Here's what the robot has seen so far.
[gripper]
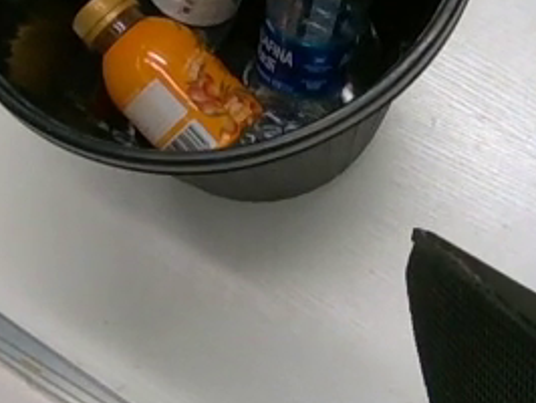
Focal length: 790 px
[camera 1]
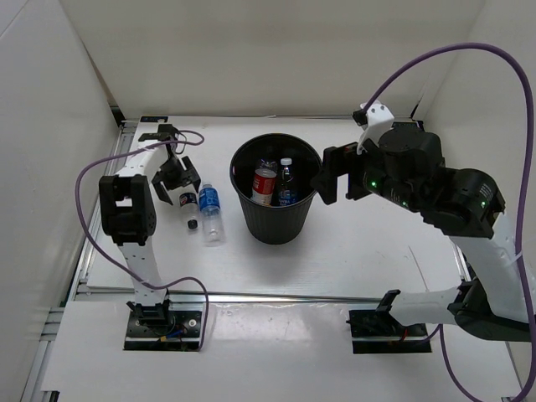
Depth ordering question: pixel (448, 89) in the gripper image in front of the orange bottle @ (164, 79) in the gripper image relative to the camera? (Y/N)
N.

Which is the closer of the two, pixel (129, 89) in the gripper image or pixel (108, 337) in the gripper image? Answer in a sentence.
Weighing pixel (129, 89) in the gripper image against pixel (108, 337) in the gripper image for camera distance, the nearer is pixel (129, 89) in the gripper image.

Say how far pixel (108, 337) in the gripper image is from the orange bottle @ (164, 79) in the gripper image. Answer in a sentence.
The estimated distance from the orange bottle @ (164, 79) in the gripper image to pixel (108, 337) in the gripper image is 8.1 in.

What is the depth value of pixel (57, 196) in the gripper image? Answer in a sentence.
The camera sees pixel (57, 196) in the gripper image at a depth of 22.8 in.

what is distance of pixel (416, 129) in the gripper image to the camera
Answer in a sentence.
From where the picture was taken, pixel (416, 129) in the gripper image is about 22.0 in away.

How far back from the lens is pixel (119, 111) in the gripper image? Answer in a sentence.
The estimated depth of pixel (119, 111) in the gripper image from the camera is 19.3 in.

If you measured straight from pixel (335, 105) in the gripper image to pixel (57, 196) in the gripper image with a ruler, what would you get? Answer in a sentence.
The Euclidean distance from pixel (335, 105) in the gripper image to pixel (57, 196) in the gripper image measures 8.8 in.

